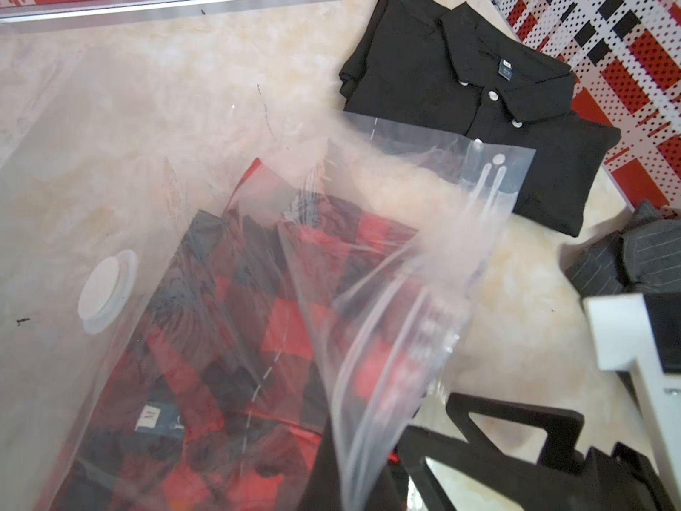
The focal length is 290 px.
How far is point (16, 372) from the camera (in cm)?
18.6
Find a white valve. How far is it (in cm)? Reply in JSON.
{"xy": [107, 289], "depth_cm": 20.9}
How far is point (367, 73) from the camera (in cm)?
28.1
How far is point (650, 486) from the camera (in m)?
0.107
